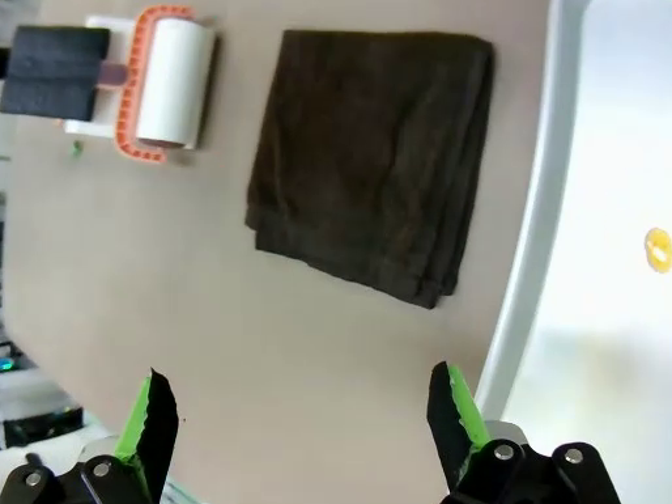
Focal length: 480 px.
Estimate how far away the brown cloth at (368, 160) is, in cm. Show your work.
Physical size: about 16.8 cm
Opposite edges: (343, 278), (396, 32)
Apparent size = sqrt((396 - 343)^2 + (278 - 32)^2) = 252 px
Distance from the camera = focal length * physical size / apparent size = 480 * 16.8 / 252 = 32.0 cm
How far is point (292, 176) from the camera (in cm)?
33.9
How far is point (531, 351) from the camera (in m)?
0.24
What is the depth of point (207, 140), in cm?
40.5
